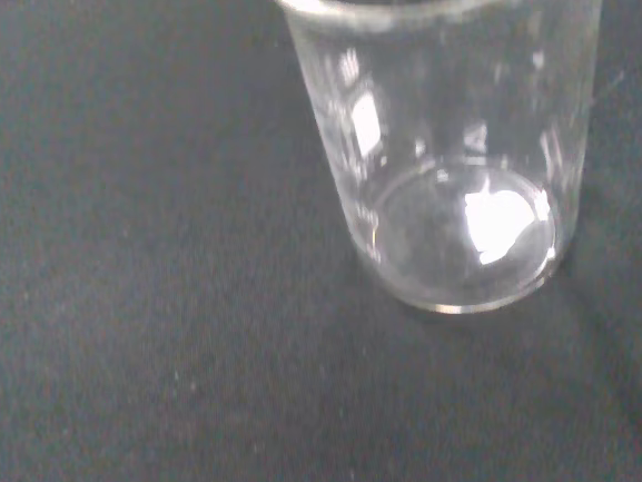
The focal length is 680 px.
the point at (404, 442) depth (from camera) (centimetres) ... 16.5
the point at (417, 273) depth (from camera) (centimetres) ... 18.5
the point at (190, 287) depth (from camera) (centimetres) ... 20.8
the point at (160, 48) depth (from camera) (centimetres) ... 29.5
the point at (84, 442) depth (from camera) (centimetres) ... 18.1
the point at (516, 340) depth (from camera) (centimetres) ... 17.6
